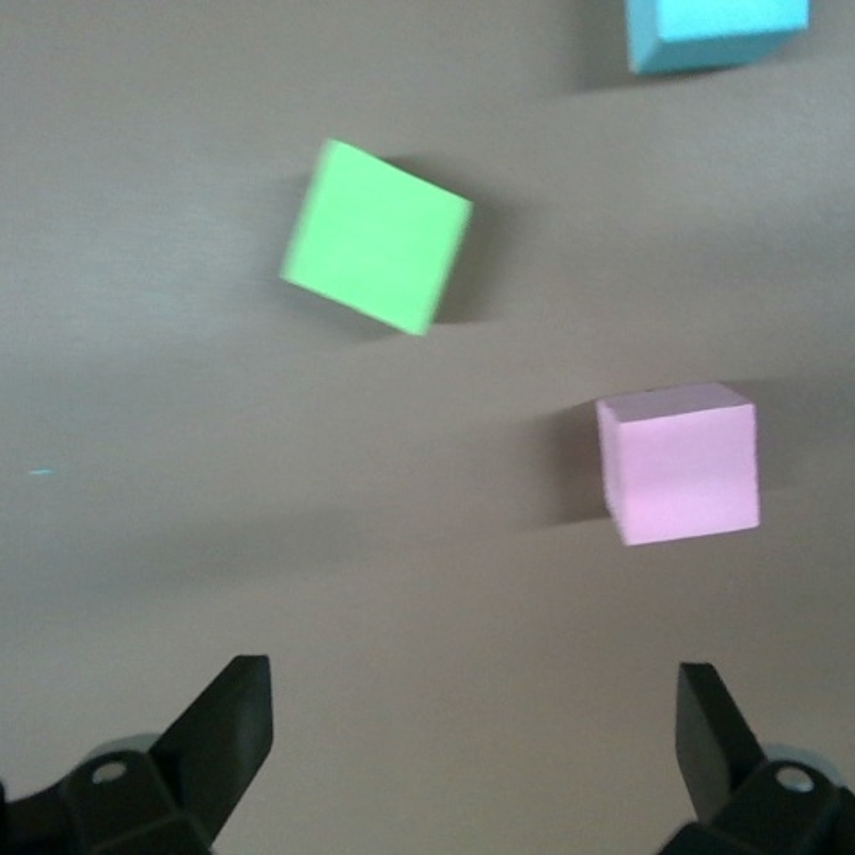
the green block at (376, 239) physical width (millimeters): 63
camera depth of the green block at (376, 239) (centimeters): 28.1
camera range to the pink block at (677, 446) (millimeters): 310
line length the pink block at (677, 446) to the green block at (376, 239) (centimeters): 15.7
